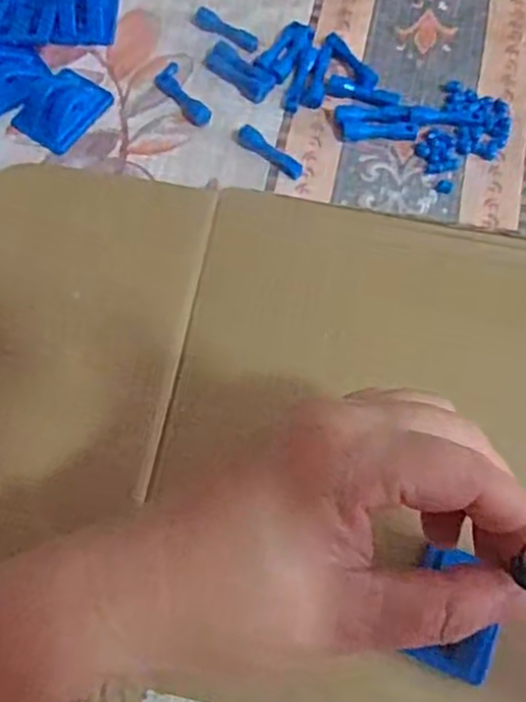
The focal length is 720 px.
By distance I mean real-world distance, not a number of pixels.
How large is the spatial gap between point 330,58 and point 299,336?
15.9 centimetres

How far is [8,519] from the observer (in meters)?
0.290

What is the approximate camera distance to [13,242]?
13.26 inches

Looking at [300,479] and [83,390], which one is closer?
[300,479]

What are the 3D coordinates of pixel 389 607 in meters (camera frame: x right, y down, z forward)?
(0.034, 0.068, 0.193)

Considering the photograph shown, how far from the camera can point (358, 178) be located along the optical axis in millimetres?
359

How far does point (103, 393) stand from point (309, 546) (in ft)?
0.500

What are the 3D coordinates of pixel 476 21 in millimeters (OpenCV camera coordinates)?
(116, -179, 394)

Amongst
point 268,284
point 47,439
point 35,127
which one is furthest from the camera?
point 35,127

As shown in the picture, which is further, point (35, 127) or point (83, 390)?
point (35, 127)

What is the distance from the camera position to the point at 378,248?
0.340 m

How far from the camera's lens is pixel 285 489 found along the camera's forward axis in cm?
18.7

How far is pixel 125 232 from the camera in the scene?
0.343 m

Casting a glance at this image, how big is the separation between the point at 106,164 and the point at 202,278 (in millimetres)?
83

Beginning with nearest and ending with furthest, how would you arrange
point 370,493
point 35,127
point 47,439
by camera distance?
point 370,493 → point 47,439 → point 35,127

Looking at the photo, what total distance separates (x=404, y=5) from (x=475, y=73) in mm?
59

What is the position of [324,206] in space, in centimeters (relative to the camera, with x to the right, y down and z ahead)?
(3.0, -7.0, 35.0)

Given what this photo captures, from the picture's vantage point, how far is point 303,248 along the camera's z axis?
1.118 ft

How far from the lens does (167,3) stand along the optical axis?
0.404 meters

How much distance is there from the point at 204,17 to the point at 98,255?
15.3 centimetres

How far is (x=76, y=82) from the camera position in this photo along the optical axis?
381 mm

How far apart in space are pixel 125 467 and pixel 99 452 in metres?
0.013

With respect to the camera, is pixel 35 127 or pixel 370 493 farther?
pixel 35 127
